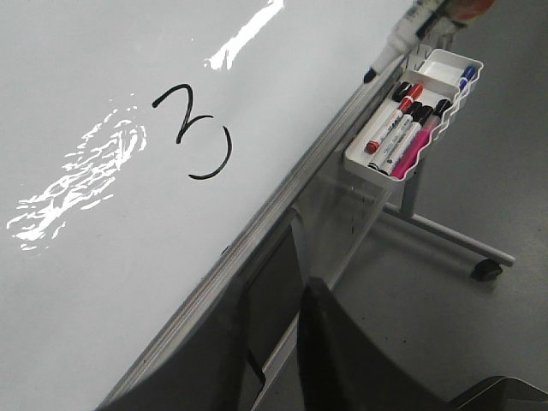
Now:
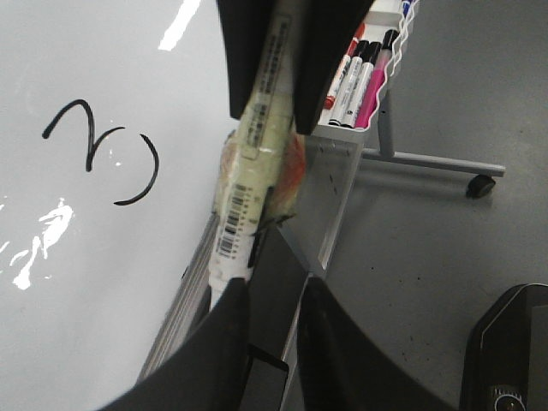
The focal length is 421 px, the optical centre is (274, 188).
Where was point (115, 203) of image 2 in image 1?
[189, 175]
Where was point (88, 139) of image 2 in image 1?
[184, 118]
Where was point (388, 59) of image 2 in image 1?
[436, 124]
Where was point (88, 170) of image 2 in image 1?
[177, 143]
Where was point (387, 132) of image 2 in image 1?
[412, 193]
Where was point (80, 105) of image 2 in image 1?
[186, 89]
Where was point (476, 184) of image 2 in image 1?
[483, 267]
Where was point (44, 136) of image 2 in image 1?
[153, 105]
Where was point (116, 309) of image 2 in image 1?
[165, 261]
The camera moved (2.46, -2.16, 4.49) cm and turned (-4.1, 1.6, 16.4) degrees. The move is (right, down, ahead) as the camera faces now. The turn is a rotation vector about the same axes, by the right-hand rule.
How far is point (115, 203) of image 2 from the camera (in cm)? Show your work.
Same point in image 1: (189, 175)
Lens distortion: small
Without the rotation = (189, 175) rotated by (4.1, -1.6, -16.4) degrees = (172, 171)
Disparity in x = 172 − 115 = 57 px
Pixels from centre = 172 − 274 = -102 px
Depth = (focal length × move right − pixels from centre × move ahead) / disparity = (421 × 2.46 − (-102) × 4.49) / 57 = (1035.66 − (-457.98)) / 57 = 1493.64 / 57 = 26.2 cm
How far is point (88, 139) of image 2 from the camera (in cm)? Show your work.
Same point in image 1: (184, 118)
Lens distortion: small
Without the rotation = (184, 118) rotated by (4.1, -1.6, -16.4) degrees = (150, 117)
Disparity in x = 150 − 88 = 62 px
Pixels from centre = 150 − 274 = -124 px
Depth = (focal length × move right − pixels from centre × move ahead) / disparity = (421 × 2.46 − (-124) × 4.49) / 62 = (1035.66 − (-556.76)) / 62 = 1592.42 / 62 = 25.7 cm
